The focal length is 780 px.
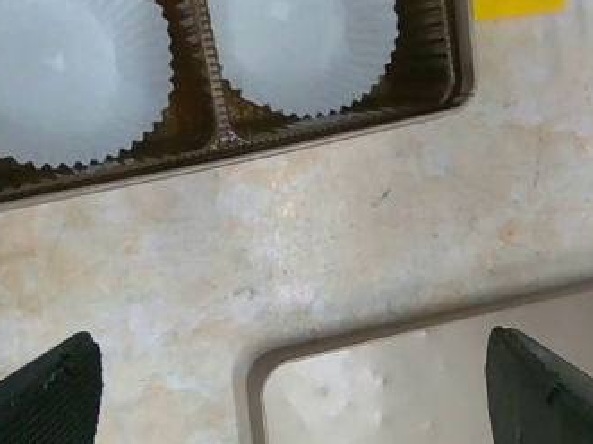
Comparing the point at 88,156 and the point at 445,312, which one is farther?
the point at 445,312

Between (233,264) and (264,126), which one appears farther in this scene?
(233,264)

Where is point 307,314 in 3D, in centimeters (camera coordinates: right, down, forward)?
(0.5, 4.1, 34.5)

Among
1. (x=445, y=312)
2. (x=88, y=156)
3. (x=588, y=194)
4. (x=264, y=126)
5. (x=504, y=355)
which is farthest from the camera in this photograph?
(x=588, y=194)

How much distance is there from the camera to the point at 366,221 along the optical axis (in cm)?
35.1

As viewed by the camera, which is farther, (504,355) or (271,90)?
(271,90)

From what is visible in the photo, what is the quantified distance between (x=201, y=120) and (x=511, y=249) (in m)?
0.185

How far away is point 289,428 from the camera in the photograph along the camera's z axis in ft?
1.133

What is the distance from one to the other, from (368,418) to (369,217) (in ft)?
0.310

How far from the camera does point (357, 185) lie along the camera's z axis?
34.7 centimetres

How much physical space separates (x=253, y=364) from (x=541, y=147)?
0.584 feet

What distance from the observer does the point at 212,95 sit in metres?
0.268

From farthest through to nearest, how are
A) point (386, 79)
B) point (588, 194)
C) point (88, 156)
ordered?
point (588, 194) → point (386, 79) → point (88, 156)

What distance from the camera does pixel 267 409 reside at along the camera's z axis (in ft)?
1.116

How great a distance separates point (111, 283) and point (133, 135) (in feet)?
0.218

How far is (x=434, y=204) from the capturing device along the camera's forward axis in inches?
14.34

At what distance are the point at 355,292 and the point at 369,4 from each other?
126 millimetres

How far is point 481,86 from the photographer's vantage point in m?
0.367

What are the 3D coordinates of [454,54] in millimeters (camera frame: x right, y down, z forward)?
(61, -64, 301)

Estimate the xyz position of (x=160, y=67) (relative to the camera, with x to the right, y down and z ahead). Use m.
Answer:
(-0.049, -0.056, 0.281)

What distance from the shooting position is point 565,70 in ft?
1.261

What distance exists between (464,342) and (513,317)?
0.030 meters

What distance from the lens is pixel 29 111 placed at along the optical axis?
0.279 metres
